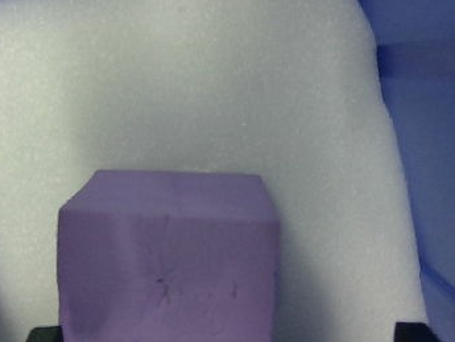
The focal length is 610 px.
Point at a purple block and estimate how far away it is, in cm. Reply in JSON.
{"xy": [166, 254], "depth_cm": 16.2}
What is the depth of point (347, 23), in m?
0.212
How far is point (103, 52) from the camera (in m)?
0.217
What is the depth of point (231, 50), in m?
0.215
